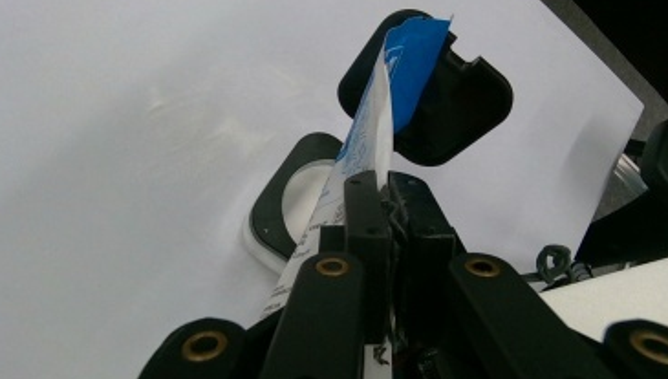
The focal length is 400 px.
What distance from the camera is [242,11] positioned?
0.322 m

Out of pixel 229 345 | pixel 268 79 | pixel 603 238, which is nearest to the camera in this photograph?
pixel 229 345

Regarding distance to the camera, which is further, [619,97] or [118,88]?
[619,97]

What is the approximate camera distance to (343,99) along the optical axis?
0.729 ft

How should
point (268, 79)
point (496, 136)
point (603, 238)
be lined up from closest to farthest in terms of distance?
point (268, 79) → point (496, 136) → point (603, 238)

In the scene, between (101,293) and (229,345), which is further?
(101,293)

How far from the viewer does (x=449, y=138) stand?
0.673 feet

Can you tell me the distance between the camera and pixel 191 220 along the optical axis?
275mm

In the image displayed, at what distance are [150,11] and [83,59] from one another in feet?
0.198

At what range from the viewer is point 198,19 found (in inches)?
12.20

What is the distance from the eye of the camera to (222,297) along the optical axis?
0.884ft

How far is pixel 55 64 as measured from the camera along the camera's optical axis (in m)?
0.271

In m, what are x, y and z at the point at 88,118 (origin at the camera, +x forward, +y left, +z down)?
(0.270, 0.165, -0.048)

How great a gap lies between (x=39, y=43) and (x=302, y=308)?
306mm

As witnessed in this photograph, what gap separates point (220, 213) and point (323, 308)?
0.231 meters

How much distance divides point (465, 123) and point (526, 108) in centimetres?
23.9

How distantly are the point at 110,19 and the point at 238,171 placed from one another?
5.57 inches

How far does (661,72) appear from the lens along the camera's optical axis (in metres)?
0.975

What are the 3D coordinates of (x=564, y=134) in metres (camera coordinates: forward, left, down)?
(0.401, -0.236, -0.056)

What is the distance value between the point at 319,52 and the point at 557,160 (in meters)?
0.256

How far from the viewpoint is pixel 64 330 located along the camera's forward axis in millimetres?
238

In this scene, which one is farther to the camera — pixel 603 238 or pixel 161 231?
pixel 603 238

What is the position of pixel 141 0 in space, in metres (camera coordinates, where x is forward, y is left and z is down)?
(0.299, 0.142, -0.140)
